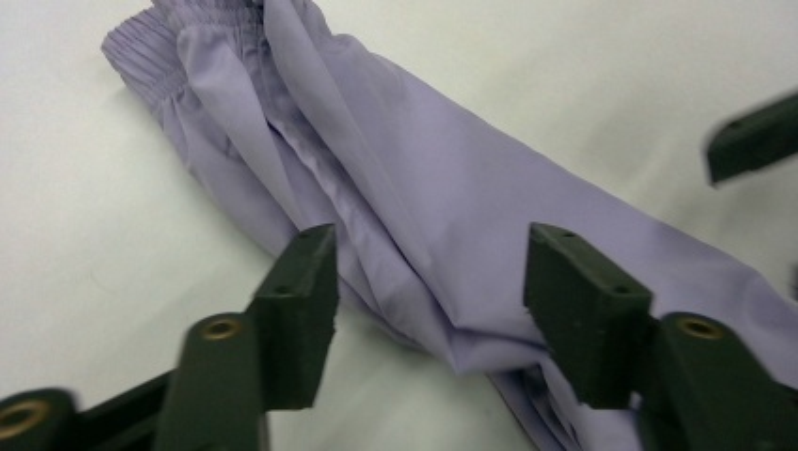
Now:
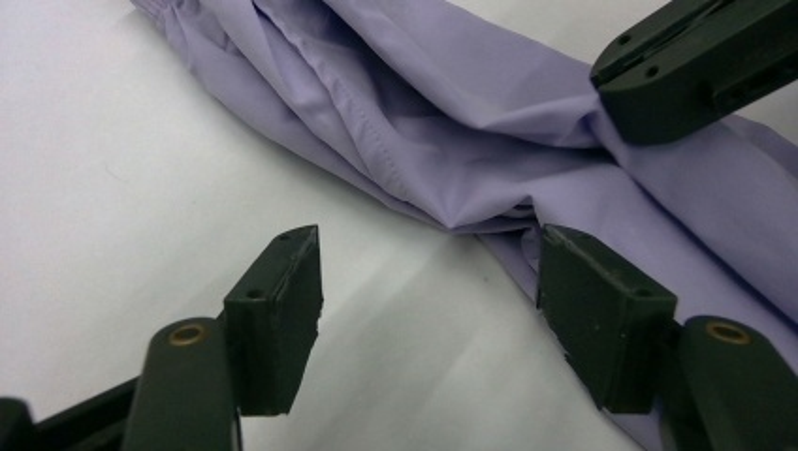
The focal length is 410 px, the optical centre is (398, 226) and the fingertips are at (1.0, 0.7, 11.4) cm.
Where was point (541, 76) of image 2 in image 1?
[546, 201]
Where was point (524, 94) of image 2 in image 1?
[519, 209]
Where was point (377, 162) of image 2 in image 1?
[391, 304]
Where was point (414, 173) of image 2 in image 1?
[427, 318]
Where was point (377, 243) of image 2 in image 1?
[379, 372]
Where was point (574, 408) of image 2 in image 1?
out of view
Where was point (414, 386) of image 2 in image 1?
out of view
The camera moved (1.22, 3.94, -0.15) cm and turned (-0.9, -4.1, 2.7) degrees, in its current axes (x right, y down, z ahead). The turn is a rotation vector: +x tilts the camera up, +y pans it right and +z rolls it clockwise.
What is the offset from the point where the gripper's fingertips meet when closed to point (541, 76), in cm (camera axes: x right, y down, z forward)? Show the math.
Match in image 1: (546, 201)
Lens distortion: small
Without the rotation = (546, 201) rotated by (0.9, 4.1, -2.7) degrees = (579, 186)
Disparity in y = 186 - 76 = 110 px
Pixels from centre = 186 - 226 = -40 px
Depth = (focal length × move down - pixels from centre × move ahead) / disparity = (410 × 3.94 - (-40) × (-0.15)) / 110 = (1615.4 - 6) / 110 = 1609.4 / 110 = 14.6 cm
Right of the camera = (x - centre x) × depth / focal length = (541 - 398) × 14.6 / 410 = 5.1 cm
Down from the camera = (y - centre y) × depth / focal length = (76 - 226) × 14.6 / 410 = -5.3 cm
From the fingertips = (right, down, depth) - fingertips = (5.1, -5.3, 14.6) - (1.0, 0.7, 11.4) = (4.1, -6.0, 3.2) cm
Between the fingers? no
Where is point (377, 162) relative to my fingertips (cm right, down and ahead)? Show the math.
Match in image 1: (391, 304)
Lens distortion: small
Without the rotation = (391, 304) rotated by (0.9, 4.1, -2.7) degrees = (424, 297)
Disparity in y = 297 - 162 = 135 px
Pixels from centre = 297 - 226 = 71 px
Depth = (focal length × move down - pixels from centre × move ahead) / disparity = (410 × 3.94 - 71 × (-0.15)) / 135 = (1615.4 - (-10.65)) / 135 = 1626.05 / 135 = 12.0 cm
Right of the camera = (x - centre x) × depth / focal length = (377 - 398) × 12.0 / 410 = -0.6 cm
Down from the camera = (y - centre y) × depth / focal length = (162 - 226) × 12.0 / 410 = -1.9 cm
From the fingertips = (right, down, depth) - fingertips = (-0.6, -1.9, 12.0) - (1.0, 0.7, 11.4) = (-1.6, -2.6, 0.6) cm
Between the fingers? no
